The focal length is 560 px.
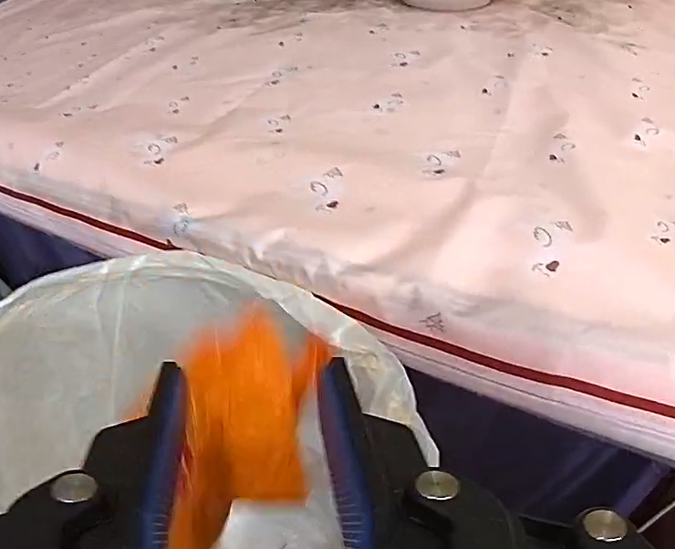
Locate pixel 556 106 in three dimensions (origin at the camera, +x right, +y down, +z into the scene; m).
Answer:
(0.157, -0.114, 0.365)

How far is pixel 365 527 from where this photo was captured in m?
0.080

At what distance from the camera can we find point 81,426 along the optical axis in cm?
33.3

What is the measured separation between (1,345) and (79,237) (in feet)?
0.306

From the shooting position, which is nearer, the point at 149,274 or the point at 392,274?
the point at 392,274

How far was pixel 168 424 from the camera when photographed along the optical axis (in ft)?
0.322

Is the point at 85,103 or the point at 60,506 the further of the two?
the point at 85,103

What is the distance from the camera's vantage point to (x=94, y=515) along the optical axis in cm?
7.2

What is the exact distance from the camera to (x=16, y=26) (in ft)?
2.468

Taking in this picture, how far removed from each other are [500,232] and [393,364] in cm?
8.8

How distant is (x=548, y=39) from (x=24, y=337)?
0.477 metres

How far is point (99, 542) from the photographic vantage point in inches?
2.75

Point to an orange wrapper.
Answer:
(249,412)

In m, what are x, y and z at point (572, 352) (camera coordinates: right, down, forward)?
(0.096, 0.032, 0.216)

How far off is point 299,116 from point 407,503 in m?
0.338

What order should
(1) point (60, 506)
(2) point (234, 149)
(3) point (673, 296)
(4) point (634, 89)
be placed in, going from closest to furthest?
(1) point (60, 506) → (3) point (673, 296) → (2) point (234, 149) → (4) point (634, 89)

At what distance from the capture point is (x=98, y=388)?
0.329 m

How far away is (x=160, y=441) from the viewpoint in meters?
0.092
